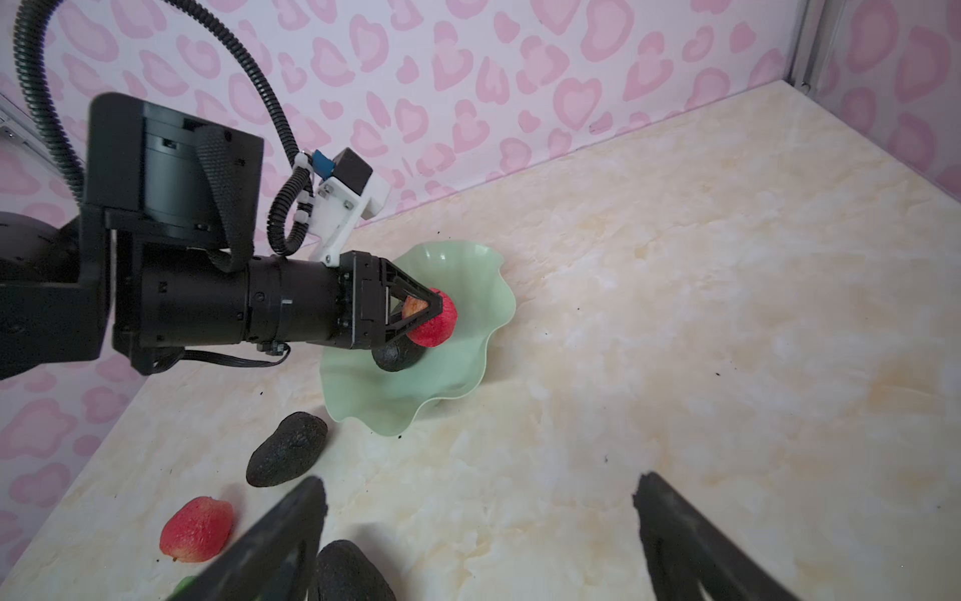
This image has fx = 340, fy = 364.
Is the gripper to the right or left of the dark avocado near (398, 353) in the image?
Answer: right
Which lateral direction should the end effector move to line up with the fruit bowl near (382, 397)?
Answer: left
